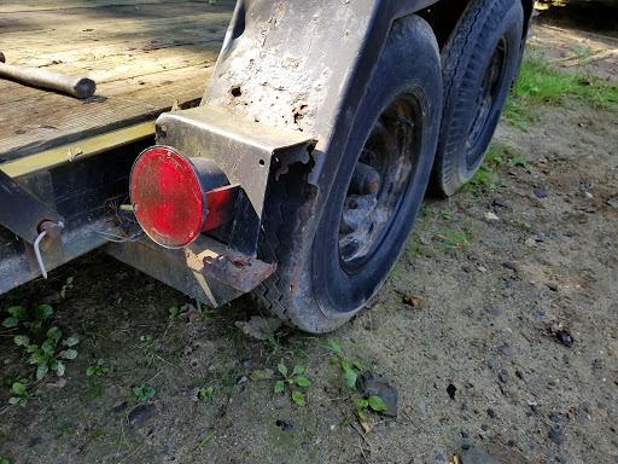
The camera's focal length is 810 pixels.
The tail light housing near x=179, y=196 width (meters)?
0.121 meters
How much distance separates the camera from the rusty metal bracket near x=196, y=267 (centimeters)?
113.1 centimeters
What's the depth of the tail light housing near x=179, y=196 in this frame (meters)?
1.054 meters
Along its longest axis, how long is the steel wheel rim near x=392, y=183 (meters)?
0.358 meters
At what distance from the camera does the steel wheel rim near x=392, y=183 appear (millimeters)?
1573 millimeters
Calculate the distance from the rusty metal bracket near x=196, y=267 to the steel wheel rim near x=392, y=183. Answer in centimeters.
56.5 centimeters
